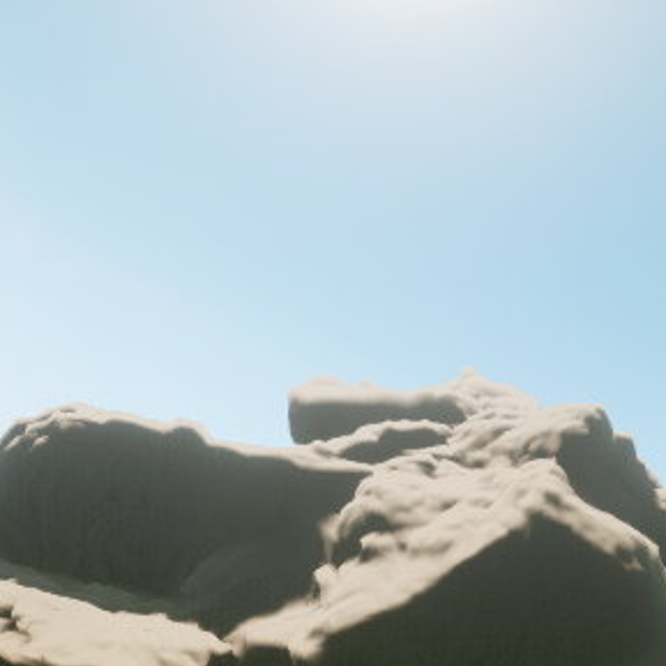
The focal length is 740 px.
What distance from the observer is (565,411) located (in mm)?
55792

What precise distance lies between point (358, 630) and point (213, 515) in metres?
18.9

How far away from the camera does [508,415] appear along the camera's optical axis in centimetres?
5933

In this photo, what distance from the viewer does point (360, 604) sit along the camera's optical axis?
3618 centimetres

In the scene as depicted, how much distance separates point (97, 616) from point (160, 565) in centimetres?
1657

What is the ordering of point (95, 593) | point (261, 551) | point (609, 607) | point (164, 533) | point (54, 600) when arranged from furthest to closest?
point (164, 533) > point (261, 551) > point (95, 593) > point (609, 607) > point (54, 600)

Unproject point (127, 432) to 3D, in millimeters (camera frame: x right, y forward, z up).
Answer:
(-14068, 53172, -7631)

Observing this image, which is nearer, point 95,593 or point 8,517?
point 95,593

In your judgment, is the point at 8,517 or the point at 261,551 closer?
the point at 261,551

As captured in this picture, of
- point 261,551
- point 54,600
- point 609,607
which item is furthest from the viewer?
point 261,551

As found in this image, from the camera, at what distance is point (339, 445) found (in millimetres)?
54602

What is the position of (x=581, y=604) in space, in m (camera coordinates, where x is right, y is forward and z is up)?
(13.71, 37.27, -15.15)

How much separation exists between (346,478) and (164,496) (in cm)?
1263

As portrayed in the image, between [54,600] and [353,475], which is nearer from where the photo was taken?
[54,600]

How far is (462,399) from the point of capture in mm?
65855

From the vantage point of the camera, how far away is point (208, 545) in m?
50.3

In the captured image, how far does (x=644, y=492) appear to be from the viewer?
57976 mm

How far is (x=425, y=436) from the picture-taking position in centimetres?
5909

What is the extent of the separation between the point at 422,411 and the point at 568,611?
29.9 m

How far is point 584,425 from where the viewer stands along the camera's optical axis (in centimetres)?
5338

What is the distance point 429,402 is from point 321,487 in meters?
19.1

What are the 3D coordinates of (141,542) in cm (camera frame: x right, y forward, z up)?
(-1267, 4954, -1461)

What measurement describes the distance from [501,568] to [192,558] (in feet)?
73.2
